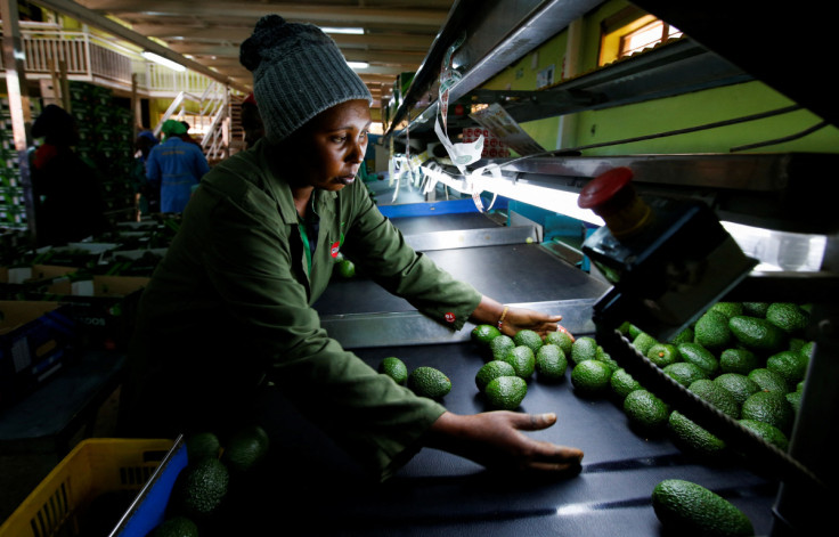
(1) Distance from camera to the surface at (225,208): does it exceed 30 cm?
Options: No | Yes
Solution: Yes
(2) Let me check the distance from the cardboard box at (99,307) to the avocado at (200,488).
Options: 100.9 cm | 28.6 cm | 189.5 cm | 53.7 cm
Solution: 100.9 cm
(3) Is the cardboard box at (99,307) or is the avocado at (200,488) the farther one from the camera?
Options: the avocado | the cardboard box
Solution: the cardboard box
